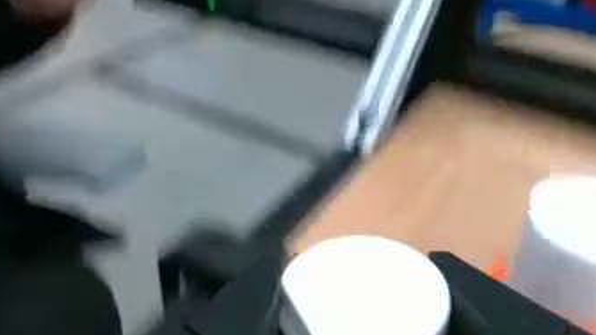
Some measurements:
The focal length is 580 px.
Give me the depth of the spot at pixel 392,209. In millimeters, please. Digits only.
287
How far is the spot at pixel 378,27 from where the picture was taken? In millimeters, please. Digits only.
442
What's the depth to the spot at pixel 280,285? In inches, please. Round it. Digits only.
4
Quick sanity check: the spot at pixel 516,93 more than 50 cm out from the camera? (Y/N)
N
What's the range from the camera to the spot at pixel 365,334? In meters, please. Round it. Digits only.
0.08
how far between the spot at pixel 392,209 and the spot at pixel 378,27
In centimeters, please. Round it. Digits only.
20
